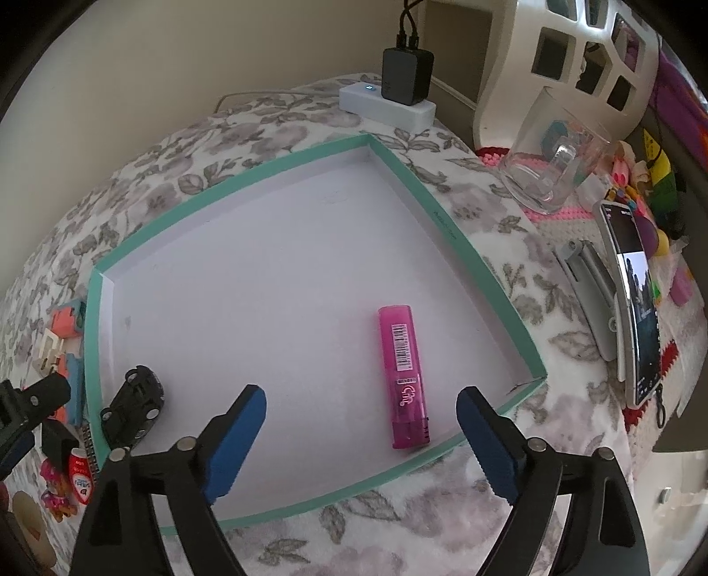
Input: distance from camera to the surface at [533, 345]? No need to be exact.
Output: Around 13cm.
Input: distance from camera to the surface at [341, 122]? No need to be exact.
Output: Around 26cm.
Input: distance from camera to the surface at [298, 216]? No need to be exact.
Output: Around 20cm.
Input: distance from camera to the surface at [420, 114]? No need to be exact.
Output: Around 23cm.
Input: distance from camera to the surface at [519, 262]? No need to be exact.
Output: Around 18cm.
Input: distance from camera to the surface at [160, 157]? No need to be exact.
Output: Around 27cm.
